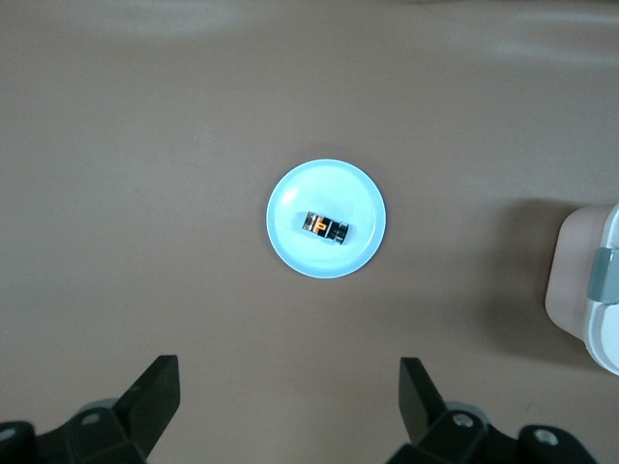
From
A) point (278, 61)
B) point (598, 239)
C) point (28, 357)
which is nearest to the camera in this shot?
point (598, 239)

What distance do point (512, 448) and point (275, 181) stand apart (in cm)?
53.4

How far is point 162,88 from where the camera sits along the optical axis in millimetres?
599

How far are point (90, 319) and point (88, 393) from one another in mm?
129

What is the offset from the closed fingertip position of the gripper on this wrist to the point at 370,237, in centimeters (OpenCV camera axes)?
(10.2, -6.0, 42.7)

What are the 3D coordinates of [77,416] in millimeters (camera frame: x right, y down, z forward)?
(-66, 51, 105)

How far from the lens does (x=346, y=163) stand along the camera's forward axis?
1.891ft

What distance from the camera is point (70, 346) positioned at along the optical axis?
62.8 centimetres

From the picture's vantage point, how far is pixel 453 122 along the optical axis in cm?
58.7

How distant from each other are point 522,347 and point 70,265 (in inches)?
29.84

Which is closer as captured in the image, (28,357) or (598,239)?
(598,239)

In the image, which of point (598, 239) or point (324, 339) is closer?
point (598, 239)

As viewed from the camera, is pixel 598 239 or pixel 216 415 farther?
pixel 216 415

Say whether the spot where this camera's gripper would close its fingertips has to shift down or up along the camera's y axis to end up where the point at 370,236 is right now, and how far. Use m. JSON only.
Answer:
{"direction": "up", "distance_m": 0.062}

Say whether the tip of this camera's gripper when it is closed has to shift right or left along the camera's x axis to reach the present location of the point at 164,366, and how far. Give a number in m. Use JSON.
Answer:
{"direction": "left", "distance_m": 0.044}

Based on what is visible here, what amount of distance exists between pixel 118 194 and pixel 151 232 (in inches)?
3.23

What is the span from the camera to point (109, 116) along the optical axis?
604 millimetres

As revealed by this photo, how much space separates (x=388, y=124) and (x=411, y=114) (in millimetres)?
39

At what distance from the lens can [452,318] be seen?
605 mm

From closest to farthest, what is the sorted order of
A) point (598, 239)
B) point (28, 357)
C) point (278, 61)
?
1. point (598, 239)
2. point (278, 61)
3. point (28, 357)

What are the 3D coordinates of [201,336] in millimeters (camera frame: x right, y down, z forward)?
(-184, 167, 620)

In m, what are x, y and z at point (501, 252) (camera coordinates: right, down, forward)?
(0.302, 0.027, 0.597)

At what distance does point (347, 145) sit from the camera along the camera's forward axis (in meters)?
0.59

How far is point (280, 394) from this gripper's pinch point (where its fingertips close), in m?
0.50

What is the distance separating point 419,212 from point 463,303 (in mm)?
164

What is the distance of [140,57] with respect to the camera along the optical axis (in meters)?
0.60

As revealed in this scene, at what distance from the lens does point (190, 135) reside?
0.60 m
